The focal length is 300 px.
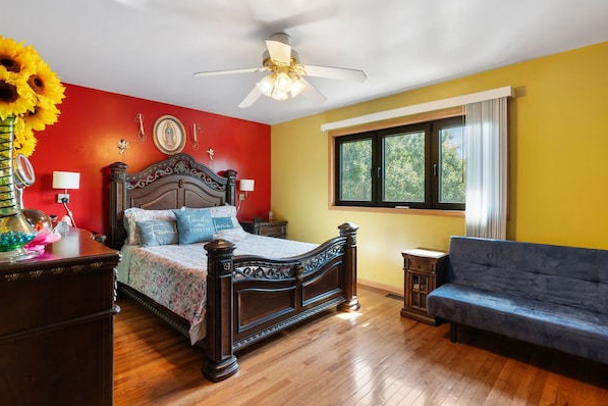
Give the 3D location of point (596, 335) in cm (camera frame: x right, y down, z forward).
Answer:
(187, 84, 200)

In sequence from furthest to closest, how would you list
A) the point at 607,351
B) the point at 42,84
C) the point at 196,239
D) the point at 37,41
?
the point at 196,239 → the point at 37,41 → the point at 607,351 → the point at 42,84

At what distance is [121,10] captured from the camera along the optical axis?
1957 mm

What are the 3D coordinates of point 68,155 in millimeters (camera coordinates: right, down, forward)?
(-2623, -528, 3302)

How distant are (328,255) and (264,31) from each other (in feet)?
6.80

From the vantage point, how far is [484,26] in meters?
2.22

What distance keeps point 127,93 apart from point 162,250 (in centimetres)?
203

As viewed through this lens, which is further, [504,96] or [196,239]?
[196,239]

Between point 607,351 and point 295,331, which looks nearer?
point 607,351

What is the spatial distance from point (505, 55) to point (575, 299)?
2.11 m

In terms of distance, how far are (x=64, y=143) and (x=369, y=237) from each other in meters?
3.77

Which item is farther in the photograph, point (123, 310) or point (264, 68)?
point (123, 310)

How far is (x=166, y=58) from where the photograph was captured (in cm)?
267

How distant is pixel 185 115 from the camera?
423 centimetres

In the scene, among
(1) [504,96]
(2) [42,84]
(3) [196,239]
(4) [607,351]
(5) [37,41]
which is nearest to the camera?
(2) [42,84]

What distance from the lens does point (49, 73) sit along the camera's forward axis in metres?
0.81

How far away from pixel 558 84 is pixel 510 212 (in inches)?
47.1

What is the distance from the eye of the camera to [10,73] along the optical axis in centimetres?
71

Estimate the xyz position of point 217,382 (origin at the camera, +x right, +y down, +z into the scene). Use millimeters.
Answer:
(-582, 1197, 2033)

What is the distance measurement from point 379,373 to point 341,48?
2.52 m

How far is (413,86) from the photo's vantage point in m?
3.47

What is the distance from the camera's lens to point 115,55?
2601 mm

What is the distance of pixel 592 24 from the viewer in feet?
7.30
